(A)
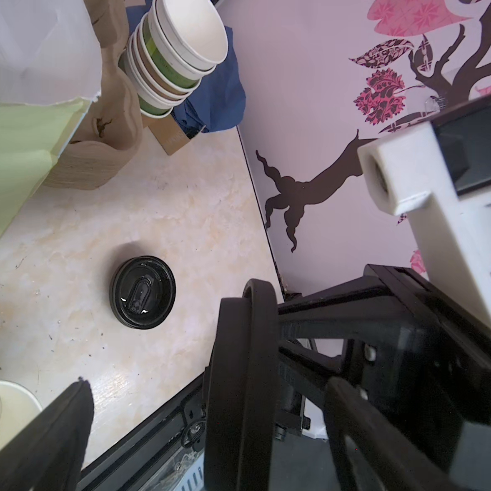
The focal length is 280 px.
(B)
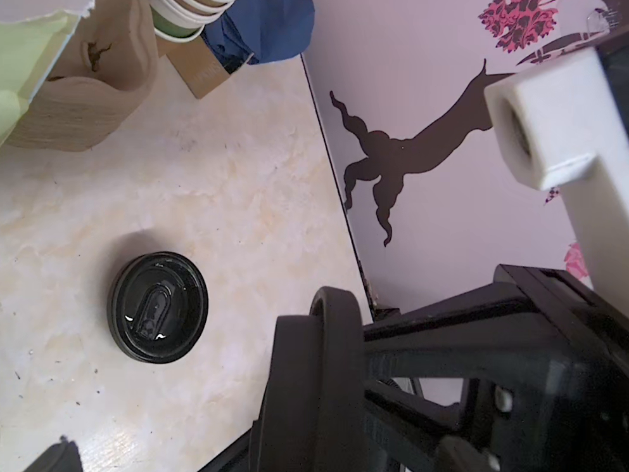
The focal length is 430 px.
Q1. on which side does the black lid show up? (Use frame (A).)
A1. left

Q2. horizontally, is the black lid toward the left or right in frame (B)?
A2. left

